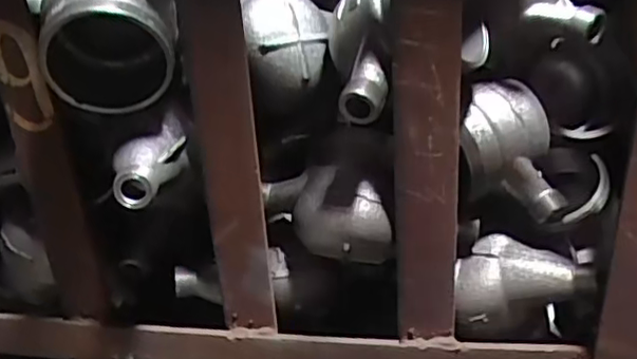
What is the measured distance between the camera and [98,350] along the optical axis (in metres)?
0.530

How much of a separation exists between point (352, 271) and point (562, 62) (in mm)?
240

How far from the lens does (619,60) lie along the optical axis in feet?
1.664

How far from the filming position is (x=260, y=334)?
19.81 inches

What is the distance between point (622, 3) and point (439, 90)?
0.659 feet

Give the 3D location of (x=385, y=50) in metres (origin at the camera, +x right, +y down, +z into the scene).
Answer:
(0.039, -0.076, 0.393)

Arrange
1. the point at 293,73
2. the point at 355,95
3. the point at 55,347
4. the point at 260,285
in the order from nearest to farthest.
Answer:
the point at 355,95, the point at 293,73, the point at 260,285, the point at 55,347

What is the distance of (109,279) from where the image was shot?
52.3 centimetres

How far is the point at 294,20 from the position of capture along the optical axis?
1.419 feet

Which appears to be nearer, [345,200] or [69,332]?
[345,200]

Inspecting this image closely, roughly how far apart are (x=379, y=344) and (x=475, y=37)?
22.7cm

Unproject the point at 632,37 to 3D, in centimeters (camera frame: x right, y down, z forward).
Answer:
(23.4, -10.6, 50.2)

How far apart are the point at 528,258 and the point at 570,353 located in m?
0.073

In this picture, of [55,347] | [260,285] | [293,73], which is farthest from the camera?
[55,347]

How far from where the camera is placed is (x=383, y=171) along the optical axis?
0.448 metres

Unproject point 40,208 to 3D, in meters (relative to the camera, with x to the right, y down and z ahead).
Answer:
(-0.203, 0.021, 0.490)

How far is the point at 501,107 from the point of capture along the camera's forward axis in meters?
0.455

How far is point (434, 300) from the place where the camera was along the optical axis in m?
0.476

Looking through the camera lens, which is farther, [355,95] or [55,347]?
[55,347]

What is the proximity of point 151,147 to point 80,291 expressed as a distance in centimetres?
16.3

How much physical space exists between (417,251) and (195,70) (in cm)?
19.1

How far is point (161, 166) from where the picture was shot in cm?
42.2

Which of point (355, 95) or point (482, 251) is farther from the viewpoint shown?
point (482, 251)
